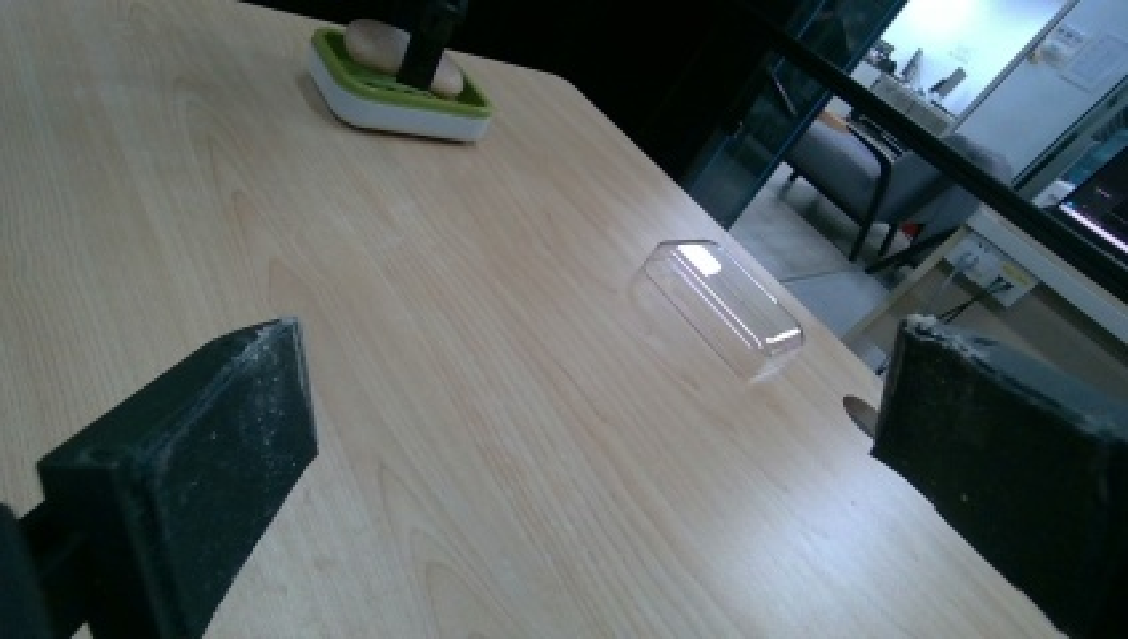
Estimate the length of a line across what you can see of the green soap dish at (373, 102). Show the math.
Actual size ≈ 13.5 cm
Edge pixels: (309, 65), (485, 125)
Apparent size = √((485 - 309)² + (125 - 65)²) = 186 px
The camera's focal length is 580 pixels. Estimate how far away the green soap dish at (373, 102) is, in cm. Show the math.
Distance = focal length × actual size / apparent size = 580 × 13.5 / 186 = 42.1 cm
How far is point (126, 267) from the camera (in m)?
0.25
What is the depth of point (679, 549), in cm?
27.6
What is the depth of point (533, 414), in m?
0.30
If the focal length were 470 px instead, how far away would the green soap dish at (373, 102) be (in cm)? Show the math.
Distance = focal length × actual size / apparent size = 470 × 13.5 / 186 = 34.1 cm
